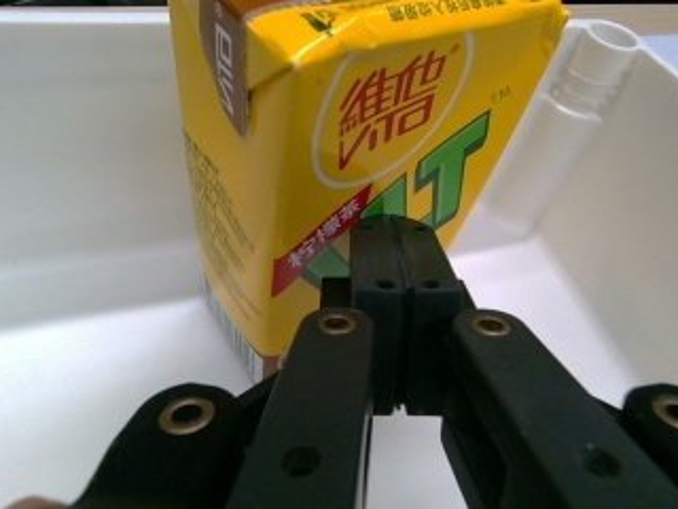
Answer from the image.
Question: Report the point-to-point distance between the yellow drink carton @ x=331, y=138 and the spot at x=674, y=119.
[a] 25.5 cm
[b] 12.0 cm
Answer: [b]

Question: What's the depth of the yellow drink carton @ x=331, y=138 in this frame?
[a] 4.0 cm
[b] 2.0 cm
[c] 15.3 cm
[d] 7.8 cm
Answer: [d]

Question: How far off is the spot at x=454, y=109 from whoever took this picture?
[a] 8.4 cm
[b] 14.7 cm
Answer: [a]

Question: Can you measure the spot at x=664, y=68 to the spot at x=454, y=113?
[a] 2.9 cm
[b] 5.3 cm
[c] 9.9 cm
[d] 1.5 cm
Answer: [c]

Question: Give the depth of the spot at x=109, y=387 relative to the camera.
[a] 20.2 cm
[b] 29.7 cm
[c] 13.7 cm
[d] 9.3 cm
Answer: [c]

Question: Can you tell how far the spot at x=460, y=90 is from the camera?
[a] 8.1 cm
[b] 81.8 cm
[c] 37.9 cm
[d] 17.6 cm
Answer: [a]

